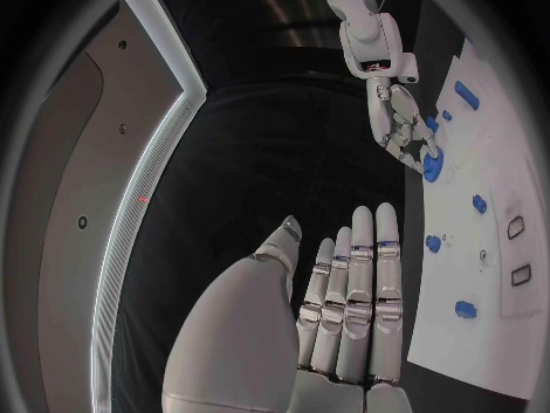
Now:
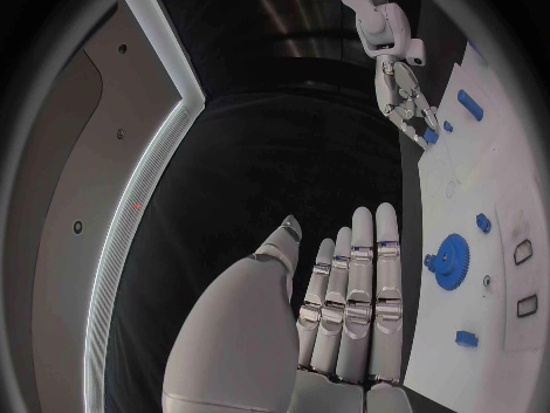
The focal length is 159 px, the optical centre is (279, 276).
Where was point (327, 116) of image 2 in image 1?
[330, 108]
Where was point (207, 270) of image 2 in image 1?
[214, 260]
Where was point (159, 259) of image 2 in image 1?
[165, 250]
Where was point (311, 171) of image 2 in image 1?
[316, 162]
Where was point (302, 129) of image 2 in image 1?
[306, 121]
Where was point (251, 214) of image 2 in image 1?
[256, 204]
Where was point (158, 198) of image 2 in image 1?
[162, 191]
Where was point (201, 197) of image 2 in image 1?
[206, 188]
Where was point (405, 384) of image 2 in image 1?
[409, 361]
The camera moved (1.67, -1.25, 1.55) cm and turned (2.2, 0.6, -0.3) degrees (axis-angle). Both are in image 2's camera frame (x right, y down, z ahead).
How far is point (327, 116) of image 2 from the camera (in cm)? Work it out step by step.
Match in image 1: (330, 108)
Lens distortion: too large to triangulate
Depth by eye ≈ 73.8 cm
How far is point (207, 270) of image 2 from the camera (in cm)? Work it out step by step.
Match in image 1: (214, 260)
Lens distortion: small
Corrected for the turn = (214, 260) rotated by (-2.2, -0.6, 0.3) degrees = (212, 266)
Disparity in x = 212 - 207 = 5 px, too small to triangulate
Depth by eye ≈ 66.1 cm
